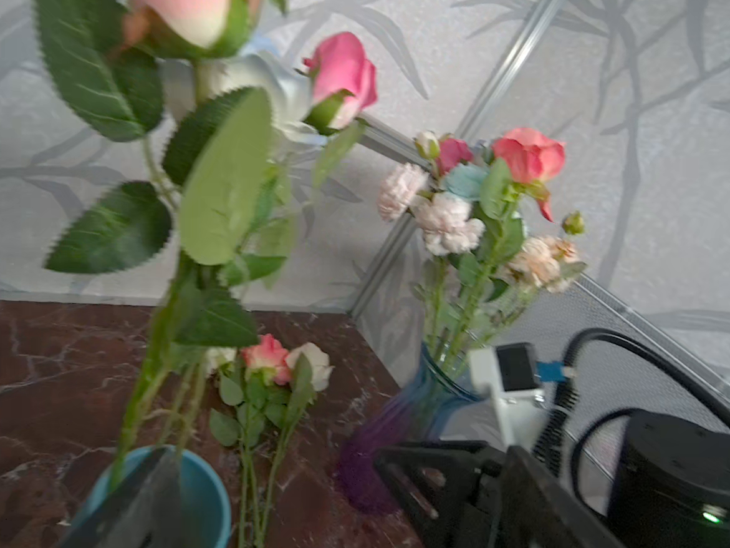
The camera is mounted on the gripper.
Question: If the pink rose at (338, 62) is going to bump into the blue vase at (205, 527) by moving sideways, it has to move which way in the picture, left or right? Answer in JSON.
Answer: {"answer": "left"}

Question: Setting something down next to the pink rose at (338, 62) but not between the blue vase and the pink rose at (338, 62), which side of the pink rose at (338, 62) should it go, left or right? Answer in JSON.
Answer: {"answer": "right"}

